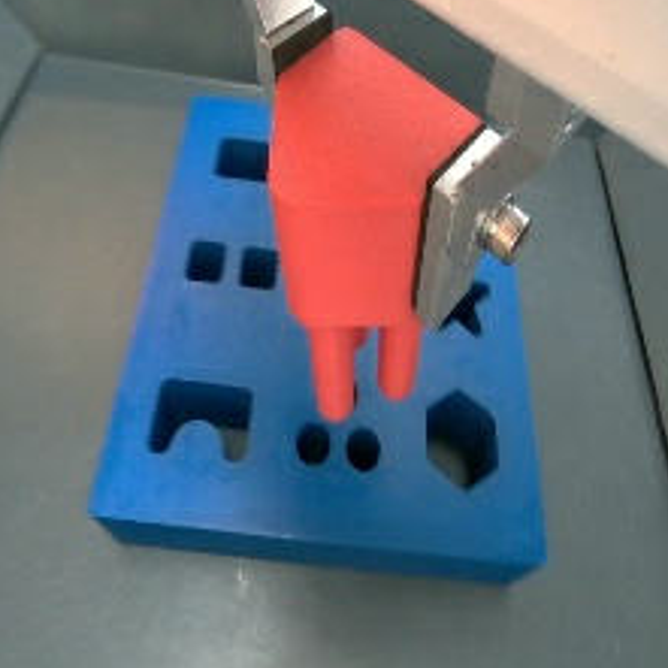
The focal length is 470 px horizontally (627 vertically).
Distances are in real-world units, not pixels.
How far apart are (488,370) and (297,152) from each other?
193mm

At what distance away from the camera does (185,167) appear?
0.32 metres

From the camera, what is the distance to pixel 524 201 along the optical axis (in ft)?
1.30

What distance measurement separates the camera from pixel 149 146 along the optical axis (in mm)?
390

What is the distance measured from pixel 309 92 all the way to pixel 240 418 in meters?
0.19

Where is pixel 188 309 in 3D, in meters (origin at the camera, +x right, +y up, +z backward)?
(-0.085, 0.011, -0.277)

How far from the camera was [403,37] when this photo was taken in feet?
1.29

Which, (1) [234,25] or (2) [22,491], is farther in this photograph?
(1) [234,25]

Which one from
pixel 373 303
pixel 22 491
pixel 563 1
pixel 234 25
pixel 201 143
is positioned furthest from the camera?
pixel 234 25

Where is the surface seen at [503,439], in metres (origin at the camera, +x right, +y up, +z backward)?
(0.093, -0.044, -0.259)

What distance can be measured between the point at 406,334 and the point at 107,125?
1.138 ft

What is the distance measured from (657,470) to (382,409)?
0.20m

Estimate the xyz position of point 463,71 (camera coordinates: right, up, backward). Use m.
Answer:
(0.114, 0.173, -0.403)

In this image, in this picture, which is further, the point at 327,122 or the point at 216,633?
the point at 216,633

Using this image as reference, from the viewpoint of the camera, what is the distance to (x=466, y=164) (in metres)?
0.10

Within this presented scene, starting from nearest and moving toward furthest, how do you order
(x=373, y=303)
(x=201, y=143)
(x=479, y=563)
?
(x=373, y=303), (x=479, y=563), (x=201, y=143)

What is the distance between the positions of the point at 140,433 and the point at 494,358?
0.20m

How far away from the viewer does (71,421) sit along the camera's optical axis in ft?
0.98

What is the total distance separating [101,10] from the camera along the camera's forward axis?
15.75 inches

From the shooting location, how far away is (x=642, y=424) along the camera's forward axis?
32.4 cm

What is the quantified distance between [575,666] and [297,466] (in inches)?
7.07

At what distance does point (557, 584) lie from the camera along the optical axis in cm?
28.0
